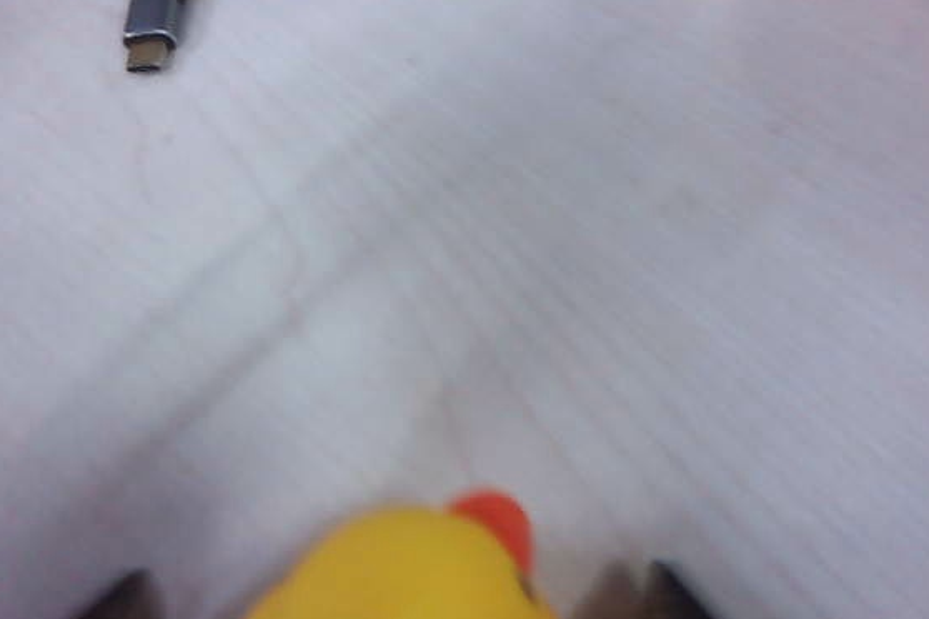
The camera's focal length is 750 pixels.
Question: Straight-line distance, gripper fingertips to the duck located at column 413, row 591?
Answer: roughly 0.018 m

